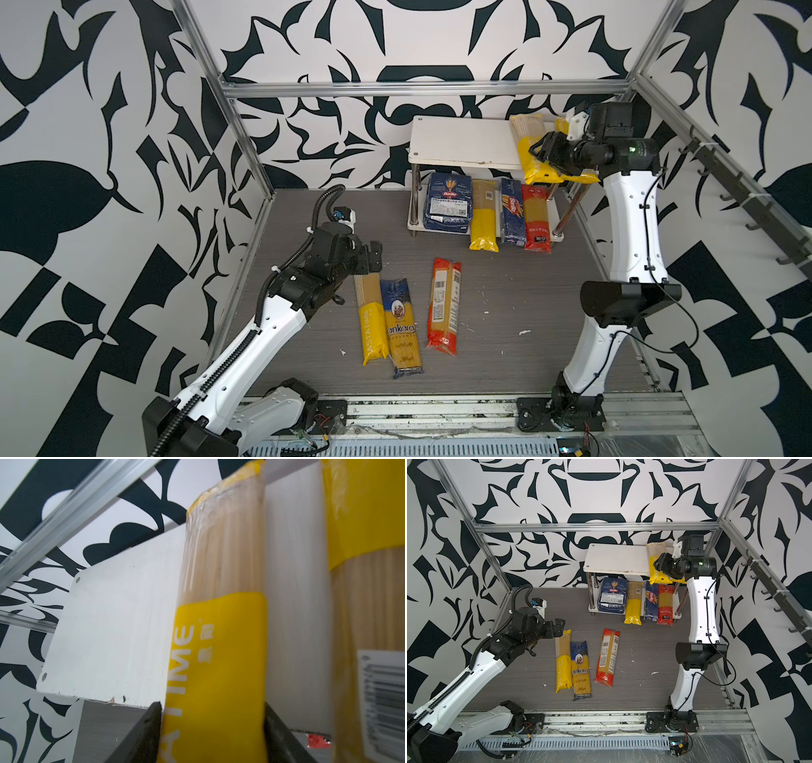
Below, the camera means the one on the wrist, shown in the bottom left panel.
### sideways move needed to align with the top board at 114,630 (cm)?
Looks like 11.7 cm left.

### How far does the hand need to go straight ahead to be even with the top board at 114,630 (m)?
I'd say 0.122 m.

